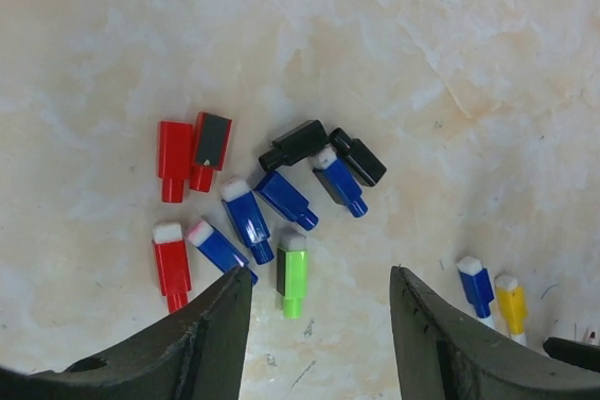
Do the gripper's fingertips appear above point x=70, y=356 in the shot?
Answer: Yes
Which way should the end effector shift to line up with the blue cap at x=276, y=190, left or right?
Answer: Left
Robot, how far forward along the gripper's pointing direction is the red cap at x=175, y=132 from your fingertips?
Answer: 6.7 cm
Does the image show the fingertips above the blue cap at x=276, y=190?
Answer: No
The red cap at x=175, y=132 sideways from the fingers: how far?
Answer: Left: 5.9 cm
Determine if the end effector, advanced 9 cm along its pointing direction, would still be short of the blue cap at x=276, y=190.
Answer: No
